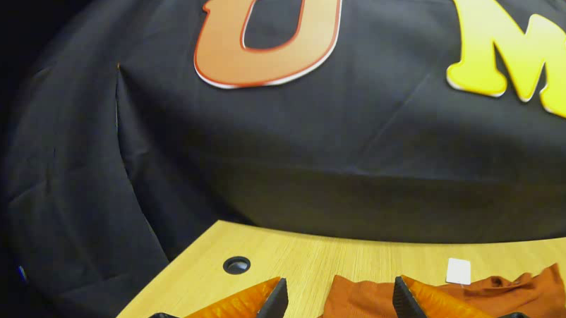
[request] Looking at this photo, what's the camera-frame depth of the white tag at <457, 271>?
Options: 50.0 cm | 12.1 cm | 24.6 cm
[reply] 24.6 cm
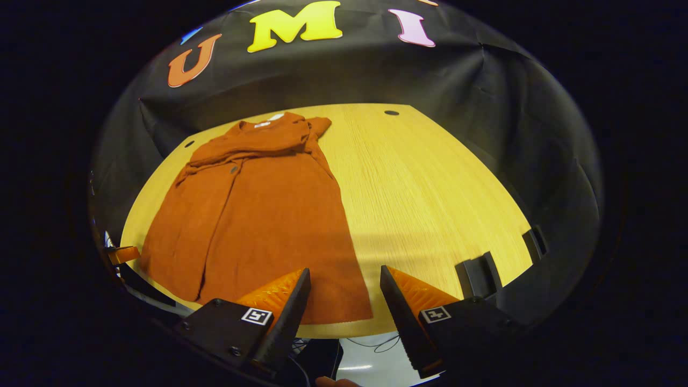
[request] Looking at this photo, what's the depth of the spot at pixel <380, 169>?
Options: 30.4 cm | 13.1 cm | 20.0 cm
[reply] 30.4 cm
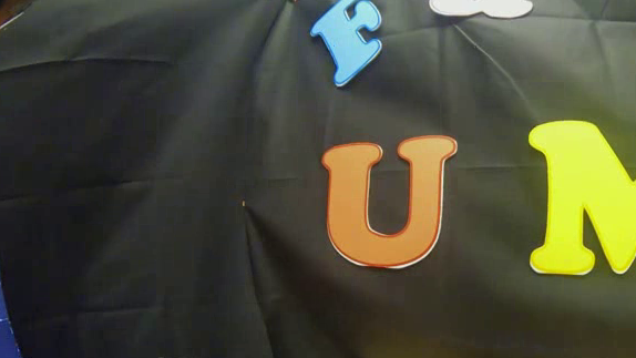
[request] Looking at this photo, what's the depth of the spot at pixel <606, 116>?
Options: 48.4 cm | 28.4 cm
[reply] 48.4 cm
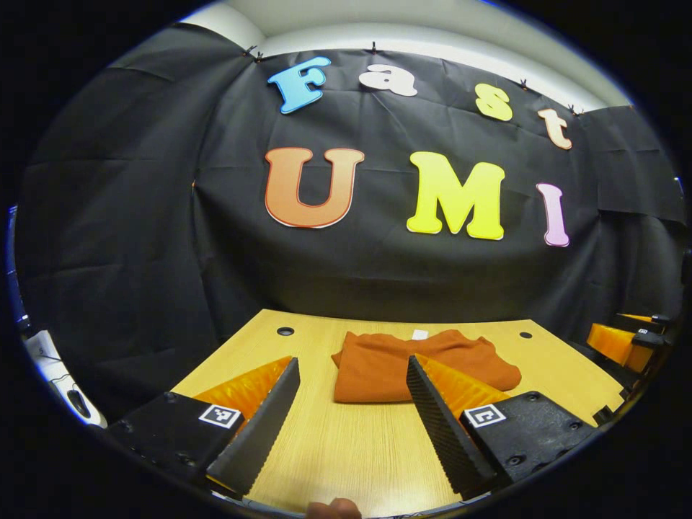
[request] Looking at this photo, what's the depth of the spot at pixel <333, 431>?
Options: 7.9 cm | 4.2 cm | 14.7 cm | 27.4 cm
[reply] 27.4 cm
